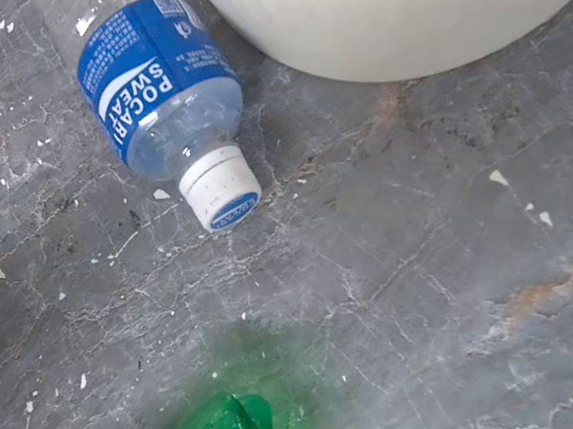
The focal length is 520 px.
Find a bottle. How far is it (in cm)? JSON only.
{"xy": [157, 80], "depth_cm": 20.8}
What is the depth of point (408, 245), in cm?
23.2
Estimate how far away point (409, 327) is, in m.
0.229
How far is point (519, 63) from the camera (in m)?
0.225
